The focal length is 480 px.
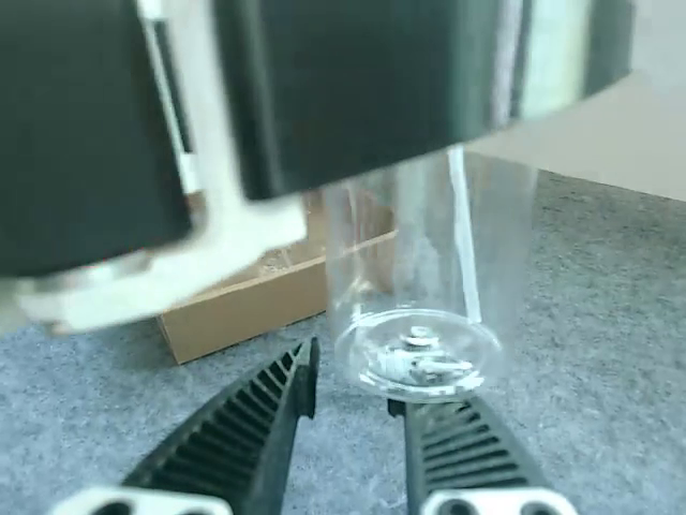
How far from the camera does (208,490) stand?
0.258 ft

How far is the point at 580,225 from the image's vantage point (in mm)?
367

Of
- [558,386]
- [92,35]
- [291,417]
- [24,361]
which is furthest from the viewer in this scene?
[24,361]

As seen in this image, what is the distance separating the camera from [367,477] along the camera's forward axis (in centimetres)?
21.4

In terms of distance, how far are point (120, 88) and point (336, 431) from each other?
0.212m

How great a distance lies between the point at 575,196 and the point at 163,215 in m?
0.407

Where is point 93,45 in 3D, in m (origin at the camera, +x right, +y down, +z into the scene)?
(-0.023, -0.019, 0.042)

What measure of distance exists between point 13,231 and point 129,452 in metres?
0.216

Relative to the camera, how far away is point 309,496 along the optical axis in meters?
0.208

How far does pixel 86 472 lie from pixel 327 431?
11.0 centimetres

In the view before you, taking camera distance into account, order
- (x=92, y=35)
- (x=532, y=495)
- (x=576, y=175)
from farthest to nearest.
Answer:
(x=576, y=175) > (x=532, y=495) > (x=92, y=35)

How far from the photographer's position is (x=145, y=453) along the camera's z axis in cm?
22.6

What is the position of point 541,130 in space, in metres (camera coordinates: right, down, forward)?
(0.164, -0.112, 0.426)

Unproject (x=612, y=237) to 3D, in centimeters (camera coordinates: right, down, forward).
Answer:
(18.8, -1.5, 35.4)

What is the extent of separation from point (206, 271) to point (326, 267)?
0.729 feet

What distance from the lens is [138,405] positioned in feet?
0.812

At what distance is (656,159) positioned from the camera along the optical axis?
388mm

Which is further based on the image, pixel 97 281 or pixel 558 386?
pixel 558 386

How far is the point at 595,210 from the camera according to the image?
383 millimetres

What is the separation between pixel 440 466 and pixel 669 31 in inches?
15.33

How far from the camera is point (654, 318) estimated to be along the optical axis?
288mm

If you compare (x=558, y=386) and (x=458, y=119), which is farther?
(x=558, y=386)

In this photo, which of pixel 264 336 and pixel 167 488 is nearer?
pixel 167 488
